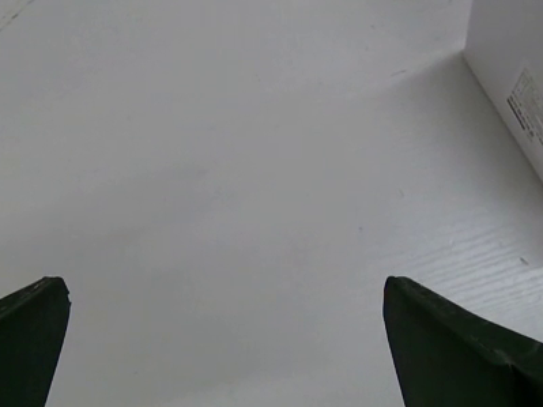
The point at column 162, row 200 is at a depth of 14.3 inches.
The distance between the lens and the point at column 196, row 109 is 15.3 inches.
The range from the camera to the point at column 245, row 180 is 14.1 inches.
